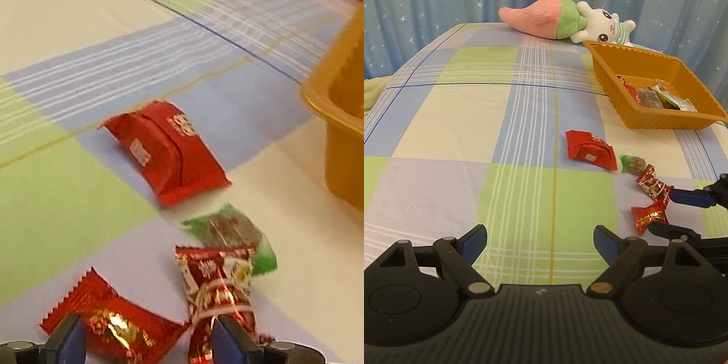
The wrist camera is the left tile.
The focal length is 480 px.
[request] How big is the large red packet located at [165, 150] along its longest side? Measure in cm.
[reply] 5.4 centimeters
[request] The large red packet located at [165, 150] less wide than 1.5 centimeters? Write 1 for yes and 0 for no.
[reply] 0
[request] How much distance separates the camera from the red-and-gold candy located at [123, 331]? Measure in cm.
[reply] 16.8 centimeters
